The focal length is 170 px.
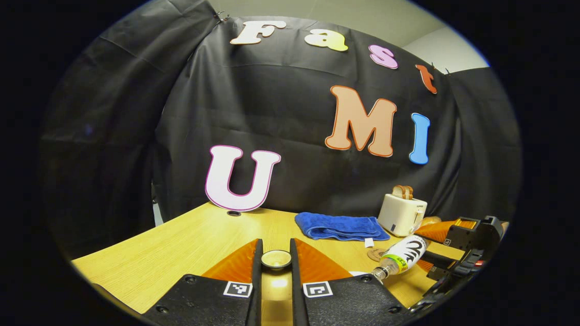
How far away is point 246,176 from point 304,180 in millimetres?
239

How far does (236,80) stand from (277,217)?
27.75 inches

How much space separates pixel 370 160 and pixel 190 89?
2.762ft

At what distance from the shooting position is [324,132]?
655mm

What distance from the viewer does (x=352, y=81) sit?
651 millimetres

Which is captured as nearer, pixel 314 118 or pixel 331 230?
pixel 331 230

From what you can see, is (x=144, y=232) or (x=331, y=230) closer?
(x=144, y=232)

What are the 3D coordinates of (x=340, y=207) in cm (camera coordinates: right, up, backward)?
(22.5, -21.6, -67.2)

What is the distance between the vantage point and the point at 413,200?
0.451 m

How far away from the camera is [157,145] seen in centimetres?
48.0

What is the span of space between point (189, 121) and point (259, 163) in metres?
0.358

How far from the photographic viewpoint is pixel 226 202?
583 mm

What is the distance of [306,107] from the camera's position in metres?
0.653

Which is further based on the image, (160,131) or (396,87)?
(396,87)

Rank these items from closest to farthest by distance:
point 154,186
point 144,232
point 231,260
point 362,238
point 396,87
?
point 231,260 → point 144,232 → point 362,238 → point 154,186 → point 396,87

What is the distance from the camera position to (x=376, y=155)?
25.33 inches

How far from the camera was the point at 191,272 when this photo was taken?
180 mm

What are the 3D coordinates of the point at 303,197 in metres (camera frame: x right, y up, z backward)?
(0.059, -0.165, -0.672)

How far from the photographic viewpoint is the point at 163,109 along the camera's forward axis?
468 mm

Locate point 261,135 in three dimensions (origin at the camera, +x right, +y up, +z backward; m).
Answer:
(-0.117, 0.131, -0.661)

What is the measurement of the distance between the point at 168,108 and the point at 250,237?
0.614 meters

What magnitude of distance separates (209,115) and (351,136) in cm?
61.0

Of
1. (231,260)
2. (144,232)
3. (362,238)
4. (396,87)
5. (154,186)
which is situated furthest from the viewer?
(396,87)
